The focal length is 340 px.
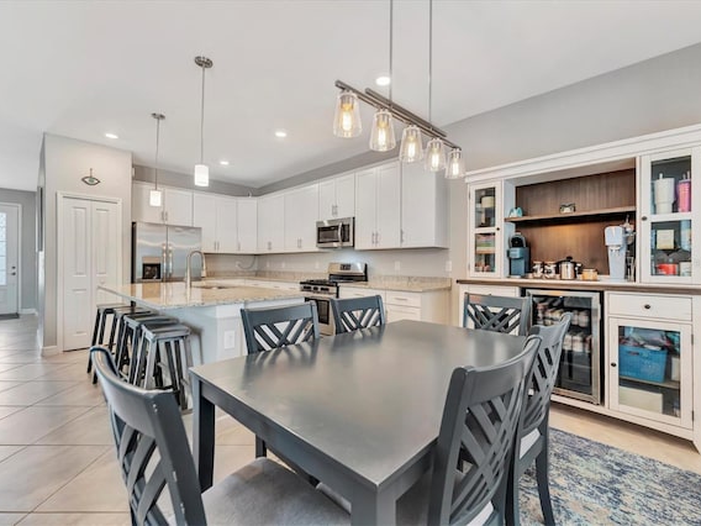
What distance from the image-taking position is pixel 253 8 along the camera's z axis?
2124 mm

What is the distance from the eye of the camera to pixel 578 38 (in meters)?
2.48

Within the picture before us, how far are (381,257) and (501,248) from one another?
1.79m

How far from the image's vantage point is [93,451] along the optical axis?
2103 mm

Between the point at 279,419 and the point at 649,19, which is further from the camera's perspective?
the point at 649,19

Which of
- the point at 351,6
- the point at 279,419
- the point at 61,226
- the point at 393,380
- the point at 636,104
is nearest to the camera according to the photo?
the point at 279,419

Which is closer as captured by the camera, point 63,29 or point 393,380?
point 393,380

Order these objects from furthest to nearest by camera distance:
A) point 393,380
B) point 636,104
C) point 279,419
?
point 636,104 > point 393,380 > point 279,419

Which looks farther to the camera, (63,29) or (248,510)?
(63,29)

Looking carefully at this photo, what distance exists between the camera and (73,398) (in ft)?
9.42

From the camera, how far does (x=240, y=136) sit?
13.9ft

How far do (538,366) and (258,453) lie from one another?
4.14 feet

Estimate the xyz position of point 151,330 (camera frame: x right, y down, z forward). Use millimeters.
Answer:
(-1450, 489, 2442)

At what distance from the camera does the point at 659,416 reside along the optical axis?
2335 millimetres

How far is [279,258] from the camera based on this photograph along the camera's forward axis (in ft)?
21.2

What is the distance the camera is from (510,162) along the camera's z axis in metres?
3.43

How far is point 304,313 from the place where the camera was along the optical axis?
74.2 inches

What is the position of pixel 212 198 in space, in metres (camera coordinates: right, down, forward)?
(-2.43, -1.14, 5.94)

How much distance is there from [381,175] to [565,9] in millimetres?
2367

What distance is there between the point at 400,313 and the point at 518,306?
5.08 ft

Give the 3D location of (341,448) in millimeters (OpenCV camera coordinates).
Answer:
(-22, 418, 767)

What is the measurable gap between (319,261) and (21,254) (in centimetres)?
678

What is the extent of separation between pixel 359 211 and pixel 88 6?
316cm
